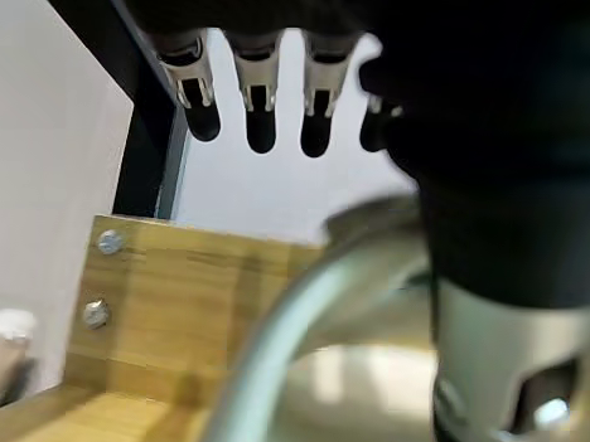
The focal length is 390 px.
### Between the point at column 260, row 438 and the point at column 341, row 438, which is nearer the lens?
The point at column 260, row 438

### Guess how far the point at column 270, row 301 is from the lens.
5.2 inches

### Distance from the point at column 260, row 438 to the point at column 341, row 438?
1.4 inches

